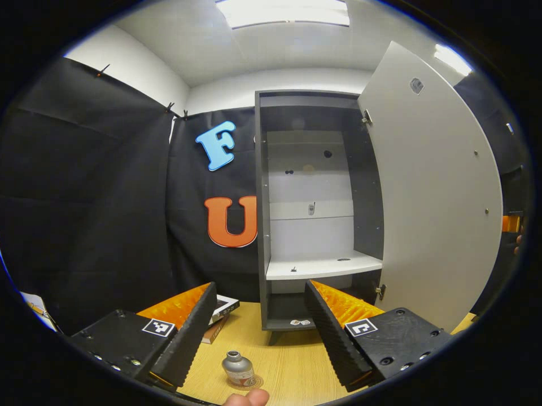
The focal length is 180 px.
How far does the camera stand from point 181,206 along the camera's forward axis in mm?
882

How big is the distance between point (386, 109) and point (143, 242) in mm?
1098

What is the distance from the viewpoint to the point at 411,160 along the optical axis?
0.283 metres

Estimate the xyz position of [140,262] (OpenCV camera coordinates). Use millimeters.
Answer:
(-623, 327, 659)

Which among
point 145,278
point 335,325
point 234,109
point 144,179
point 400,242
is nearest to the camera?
point 335,325

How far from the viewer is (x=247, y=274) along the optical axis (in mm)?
812

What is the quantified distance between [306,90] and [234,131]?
25.33 inches

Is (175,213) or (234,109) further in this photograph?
(234,109)

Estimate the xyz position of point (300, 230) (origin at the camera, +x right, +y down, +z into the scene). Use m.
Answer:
(0.111, 0.120, 0.670)

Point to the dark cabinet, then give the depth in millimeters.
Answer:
[267,321], 429 millimeters

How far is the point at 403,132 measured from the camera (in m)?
0.288

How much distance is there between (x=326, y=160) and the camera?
713 mm

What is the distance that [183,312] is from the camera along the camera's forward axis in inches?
3.38

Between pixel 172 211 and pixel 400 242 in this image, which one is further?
pixel 172 211

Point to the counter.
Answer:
[295,366]

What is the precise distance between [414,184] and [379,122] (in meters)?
0.222

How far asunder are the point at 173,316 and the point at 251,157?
3.147 ft

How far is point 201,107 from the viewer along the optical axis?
5.321ft

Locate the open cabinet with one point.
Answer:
(318, 208)

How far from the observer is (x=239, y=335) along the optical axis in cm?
46.6

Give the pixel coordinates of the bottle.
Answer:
(237, 367)
